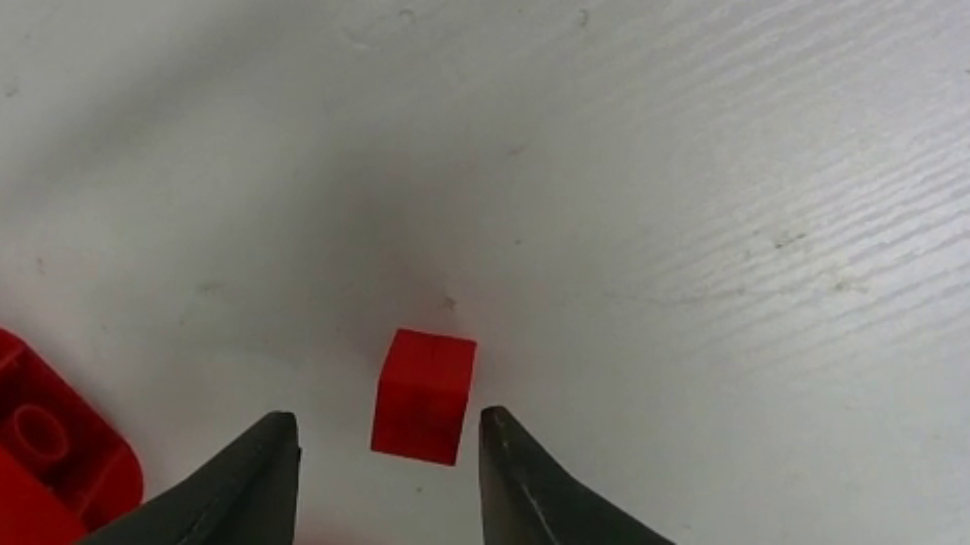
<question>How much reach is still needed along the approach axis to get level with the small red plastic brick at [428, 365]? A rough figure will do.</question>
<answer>Around 1 cm to go.</answer>
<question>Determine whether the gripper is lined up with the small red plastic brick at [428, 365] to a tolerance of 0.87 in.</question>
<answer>Yes</answer>
